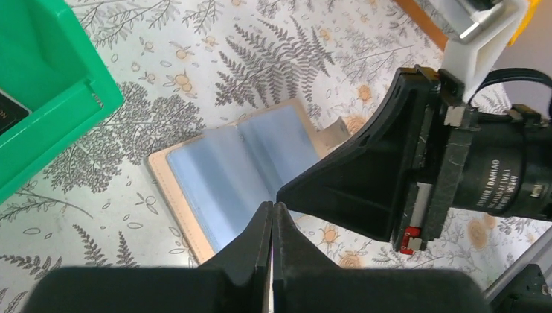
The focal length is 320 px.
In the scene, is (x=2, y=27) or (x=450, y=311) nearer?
(x=450, y=311)

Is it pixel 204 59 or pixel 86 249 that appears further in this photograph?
pixel 204 59

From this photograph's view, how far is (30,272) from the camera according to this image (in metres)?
0.19

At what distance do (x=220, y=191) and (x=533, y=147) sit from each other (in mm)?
208

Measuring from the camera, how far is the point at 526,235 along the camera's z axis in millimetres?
468

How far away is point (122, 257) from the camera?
21.8 cm

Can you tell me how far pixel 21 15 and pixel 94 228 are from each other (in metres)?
0.13

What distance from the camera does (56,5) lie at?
0.544ft

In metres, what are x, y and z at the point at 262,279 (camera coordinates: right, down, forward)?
(-0.003, 0.026, 0.068)

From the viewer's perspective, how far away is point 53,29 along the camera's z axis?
17.6 centimetres

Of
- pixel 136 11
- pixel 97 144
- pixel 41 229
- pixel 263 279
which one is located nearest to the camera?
pixel 263 279

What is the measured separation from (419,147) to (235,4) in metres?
0.24

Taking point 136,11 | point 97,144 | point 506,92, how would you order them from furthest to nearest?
point 506,92
point 136,11
point 97,144

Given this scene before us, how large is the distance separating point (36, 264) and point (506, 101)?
66.7 centimetres

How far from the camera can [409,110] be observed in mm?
167

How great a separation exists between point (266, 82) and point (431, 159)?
18.4 centimetres

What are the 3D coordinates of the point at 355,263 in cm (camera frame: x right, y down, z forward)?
(7.9, 10.5, 30.9)

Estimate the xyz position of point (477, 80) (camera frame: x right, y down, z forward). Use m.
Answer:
(0.097, -0.037, 0.153)

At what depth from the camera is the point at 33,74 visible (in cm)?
22.0

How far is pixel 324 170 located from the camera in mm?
206

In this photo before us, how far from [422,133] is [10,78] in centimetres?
26.0

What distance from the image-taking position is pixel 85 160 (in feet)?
0.73

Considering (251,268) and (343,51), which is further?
(343,51)
